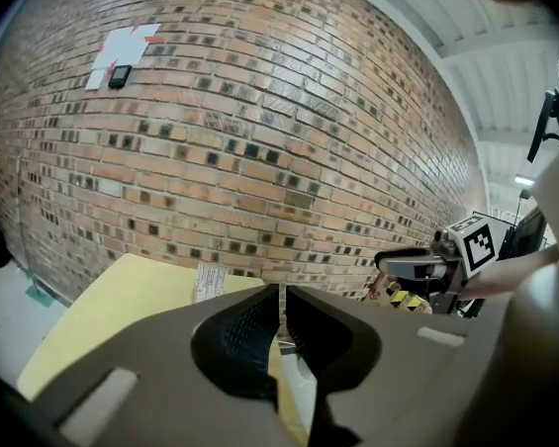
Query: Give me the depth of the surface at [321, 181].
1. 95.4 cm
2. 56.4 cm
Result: 2.
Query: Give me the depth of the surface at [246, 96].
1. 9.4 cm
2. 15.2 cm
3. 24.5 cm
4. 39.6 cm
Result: 4.
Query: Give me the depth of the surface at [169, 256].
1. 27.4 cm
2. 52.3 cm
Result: 2.
